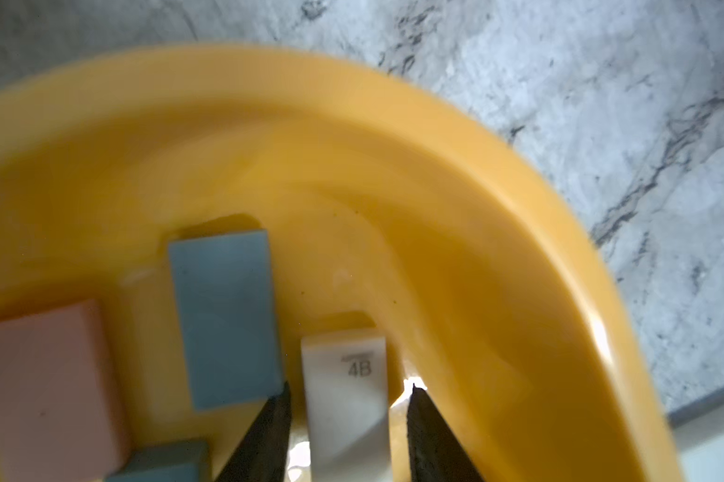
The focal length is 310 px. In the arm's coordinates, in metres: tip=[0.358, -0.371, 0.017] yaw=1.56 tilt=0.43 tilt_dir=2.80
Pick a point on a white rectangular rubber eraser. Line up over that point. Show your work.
White rectangular rubber eraser: pixel (346, 420)
Where the gripper would land: (343, 403)
Error right in the picture ≈ -0.001 m
Error up in the picture ≈ 0.005 m (as if seen from straight overhead; perspective puts the point's pixel below the landing spot)
Picture right, in the arm's axes = (cos(yaw), sin(yaw)) = (cos(1.56), sin(1.56)) = (0.011, 1.000)
Picture up, in the arm's axes = (-sin(yaw), cos(yaw)) = (-1.000, 0.011)
Move = error right × picture right + error up × picture up = -0.001 × (0.011, 1.000) + 0.005 × (-1.000, 0.011) = (-0.005, -0.001) m
New position = tip + move = (0.358, -0.371) + (-0.005, -0.001) = (0.353, -0.372) m
Length of the move = √((-0.005)² + (-0.001)²) = 0.005 m
Lined up already (within 0.02 m)? 0.005 < 0.02, so yes
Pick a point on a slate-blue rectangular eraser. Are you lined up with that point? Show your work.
Slate-blue rectangular eraser: pixel (223, 318)
Where the gripper would land: (343, 403)
Error right in the picture ≈ -0.031 m
Error up in the picture ≈ 0.031 m
Picture right, in the arm's axes = (cos(yaw), sin(yaw)) = (cos(1.56), sin(1.56)) = (0.011, 1.000)
Picture up, in the arm's axes = (-sin(yaw), cos(yaw)) = (-1.000, 0.011)
Move = error right × picture right + error up × picture up = -0.031 × (0.011, 1.000) + 0.031 × (-1.000, 0.011) = (-0.031, -0.031) m
New position = tip + move = (0.358, -0.371) + (-0.031, -0.031) = (0.327, -0.402) m
Length of the move = √((-0.031)² + (-0.031)²) = 0.044 m
Lined up (within 0.02 m)? 0.044 ≥ 0.02, so no
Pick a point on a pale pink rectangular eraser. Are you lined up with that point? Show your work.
Pale pink rectangular eraser: pixel (41, 401)
Where the gripper would land: (343, 403)
Error right in the picture ≈ -0.073 m
Error up in the picture ≈ 0.014 m
Picture right, in the arm's axes = (cos(yaw), sin(yaw)) = (cos(1.56), sin(1.56)) = (0.011, 1.000)
Picture up, in the arm's axes = (-sin(yaw), cos(yaw)) = (-1.000, 0.011)
Move = error right × picture right + error up × picture up = -0.073 × (0.011, 1.000) + 0.014 × (-1.000, 0.011) = (-0.015, -0.073) m
New position = tip + move = (0.358, -0.371) + (-0.015, -0.073) = (0.343, -0.444) m
Length of the move = √((-0.015)² + (-0.073)²) = 0.075 m
Lined up (within 0.02 m)? 0.075 ≥ 0.02, so no
